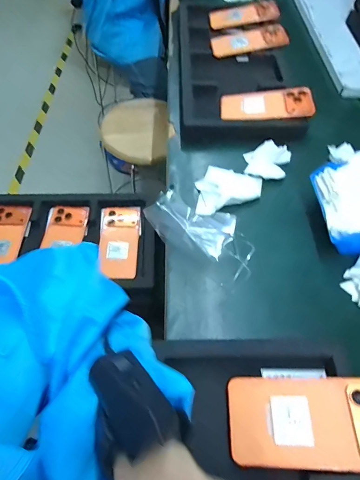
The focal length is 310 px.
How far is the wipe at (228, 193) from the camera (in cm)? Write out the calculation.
Edges: (194, 185), (262, 185)
Physical size across the view ≈ 10.6 cm
Size in the image = 262 − 194 = 68 px
Depth = focal length × physical size / size in the image = 310 × 10.6 / 68 = 48.3 cm
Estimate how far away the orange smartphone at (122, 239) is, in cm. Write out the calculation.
Edges: (119, 207), (119, 279)
Physical size across the view ≈ 14.7 cm
Size in the image = 279 − 207 = 72 px
Depth = focal length × physical size / size in the image = 310 × 14.7 / 72 = 63.3 cm
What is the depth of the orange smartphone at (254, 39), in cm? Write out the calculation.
Edges: (211, 48), (287, 33)
Physical size across the view ≈ 17.6 cm
Size in the image = √((287 − 211)² + (48 − 33)²) = 77 px
Depth = focal length × physical size / size in the image = 310 × 17.6 / 77 = 70.9 cm
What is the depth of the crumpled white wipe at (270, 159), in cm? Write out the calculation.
Edges: (242, 156), (291, 156)
Physical size across the view ≈ 8.2 cm
Size in the image = 291 − 242 = 49 px
Depth = focal length × physical size / size in the image = 310 × 8.2 / 49 = 51.9 cm
